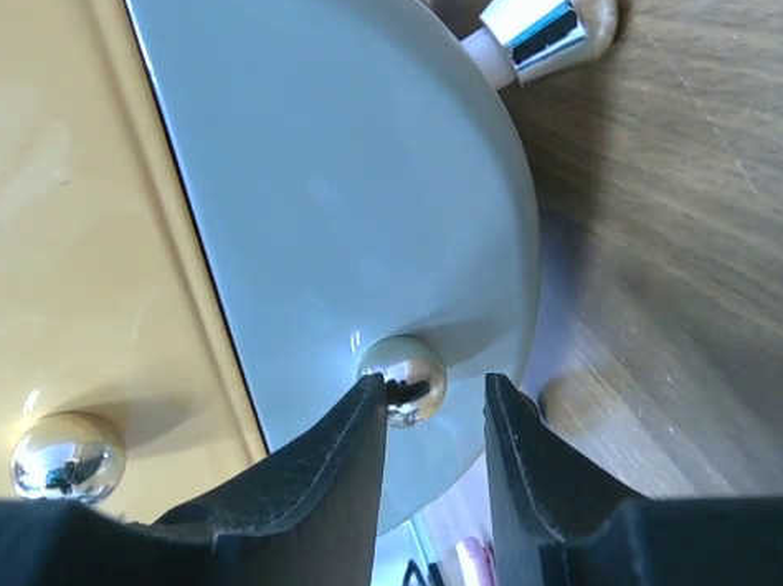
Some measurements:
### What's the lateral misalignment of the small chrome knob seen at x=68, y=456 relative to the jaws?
I'd say 3.1 in to the left.

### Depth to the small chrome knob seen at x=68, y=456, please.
Maybe 5.4 in.

